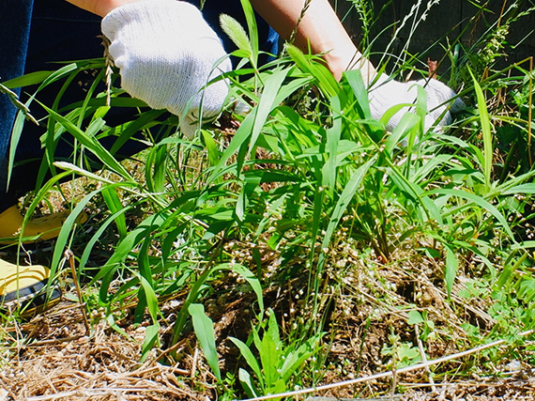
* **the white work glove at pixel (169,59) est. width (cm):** 10.4
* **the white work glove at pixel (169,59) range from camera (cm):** 102.2
